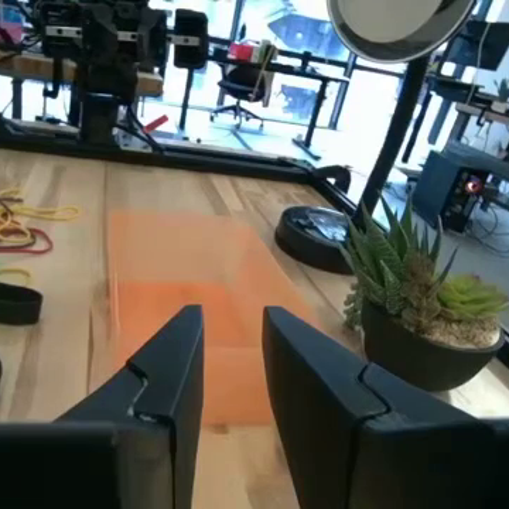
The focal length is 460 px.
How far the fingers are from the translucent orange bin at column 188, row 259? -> Roughly 31.4 centimetres.
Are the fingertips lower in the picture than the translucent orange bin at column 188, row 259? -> Yes.
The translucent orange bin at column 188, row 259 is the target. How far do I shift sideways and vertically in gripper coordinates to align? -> 2.1 centimetres left; 9.9 centimetres down.
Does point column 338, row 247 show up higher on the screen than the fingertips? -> Yes.
